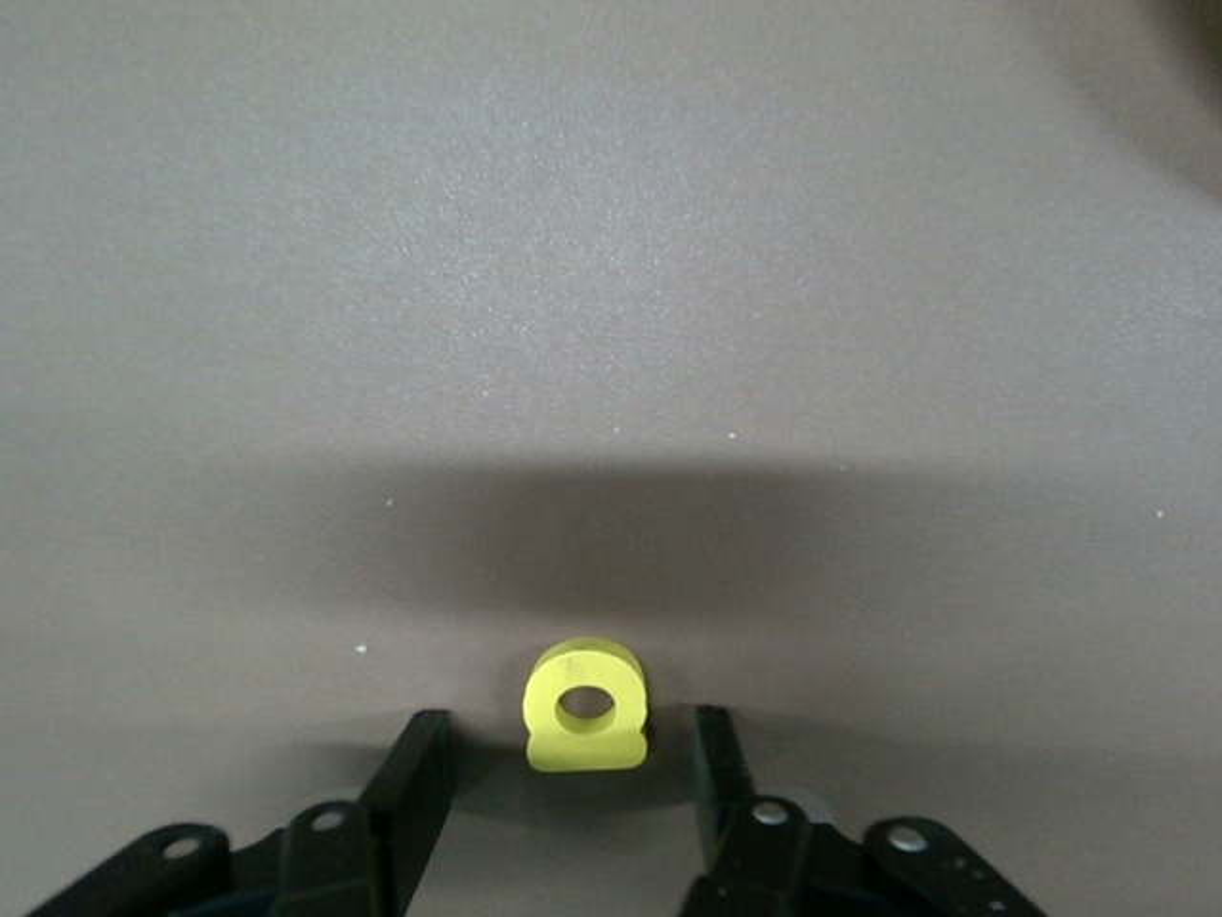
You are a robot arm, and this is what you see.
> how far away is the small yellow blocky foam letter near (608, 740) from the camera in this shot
Roughly 147 mm.
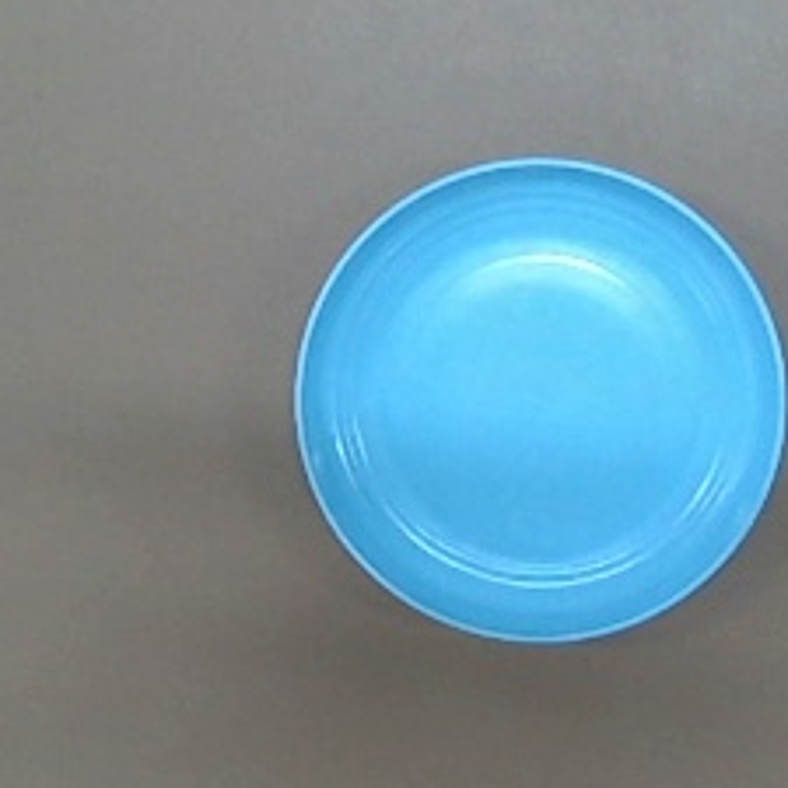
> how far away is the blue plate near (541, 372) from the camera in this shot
Roughly 563 mm.
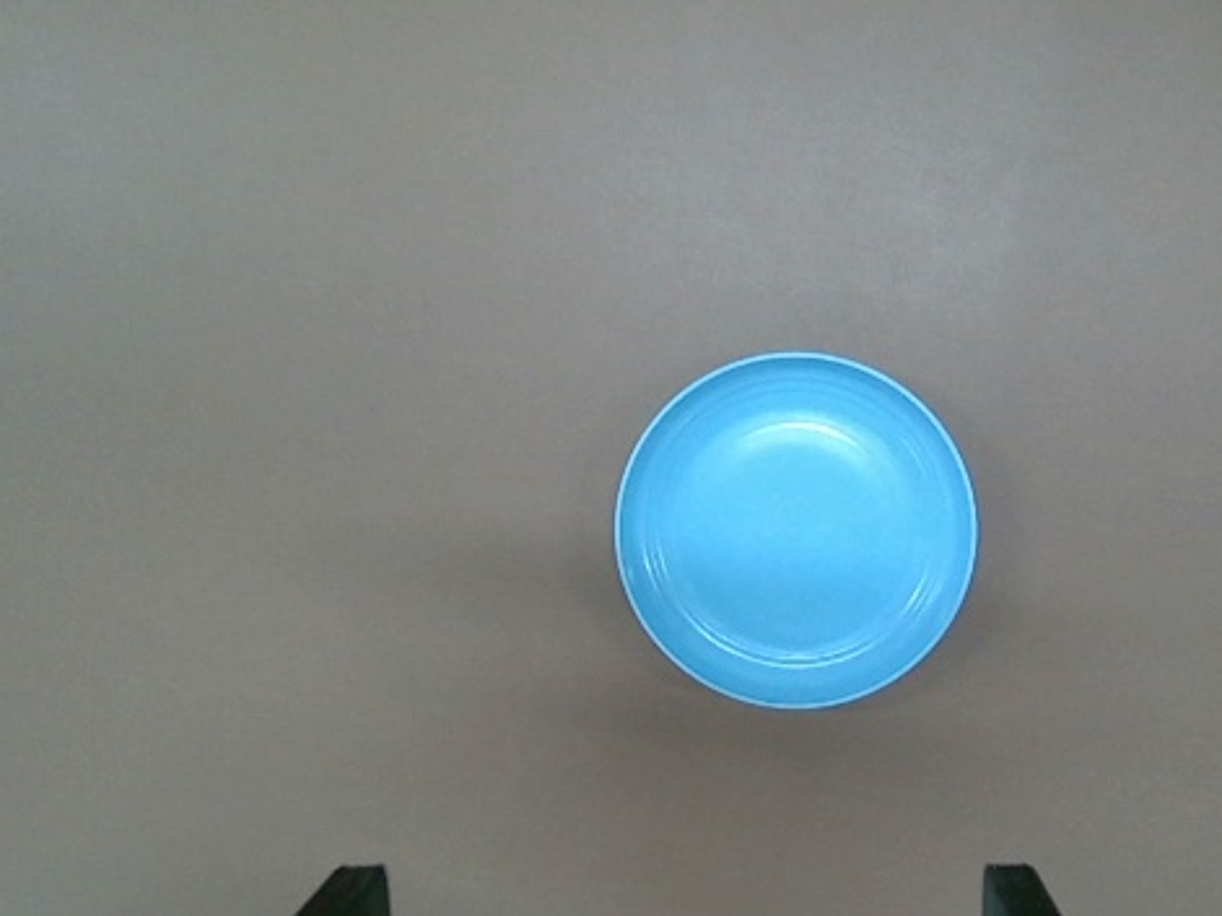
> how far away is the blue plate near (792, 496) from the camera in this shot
Roughly 565 mm.
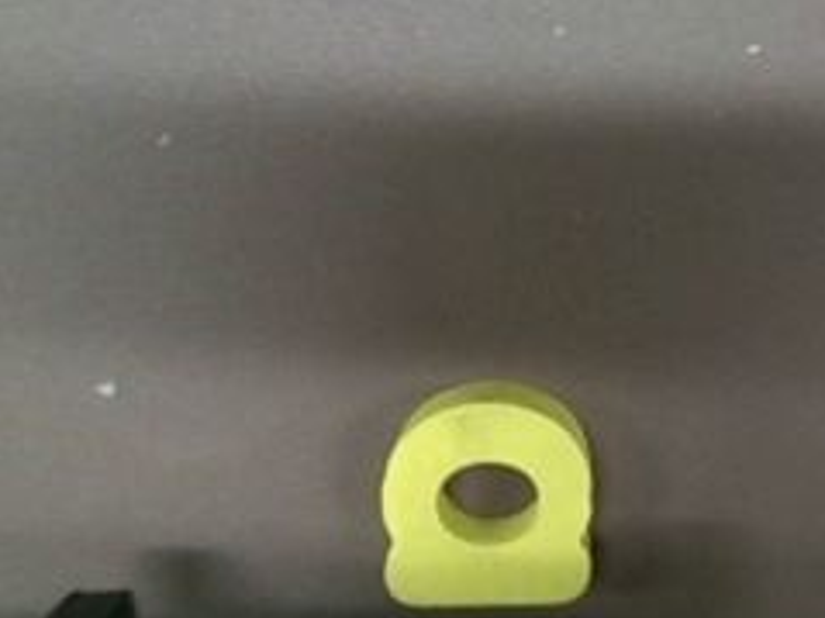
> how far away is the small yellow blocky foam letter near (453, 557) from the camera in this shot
Roughly 157 mm.
